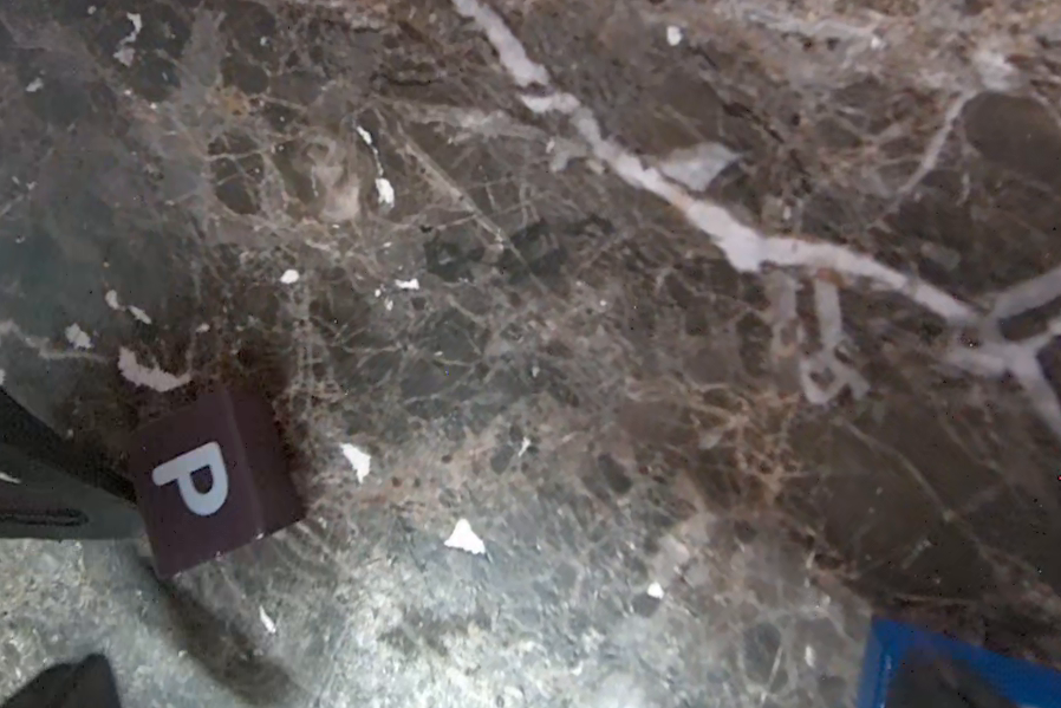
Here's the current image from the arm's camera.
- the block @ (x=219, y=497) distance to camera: 17.2 cm
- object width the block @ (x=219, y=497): 3.5 cm
